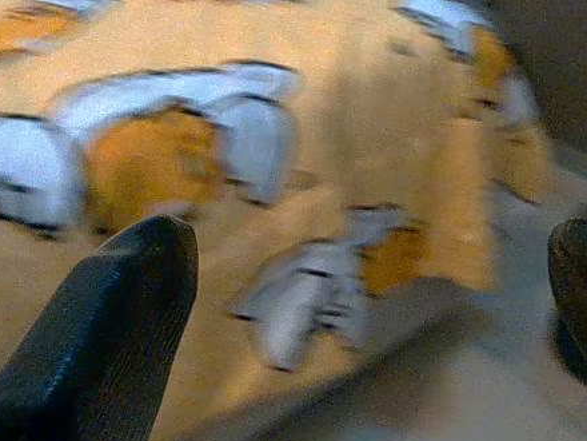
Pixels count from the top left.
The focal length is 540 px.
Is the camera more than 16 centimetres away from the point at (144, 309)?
nope
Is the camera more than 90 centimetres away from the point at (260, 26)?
nope
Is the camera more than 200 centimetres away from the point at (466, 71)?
nope
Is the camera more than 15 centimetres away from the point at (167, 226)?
nope
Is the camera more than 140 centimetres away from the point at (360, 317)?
nope
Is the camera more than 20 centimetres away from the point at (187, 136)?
yep
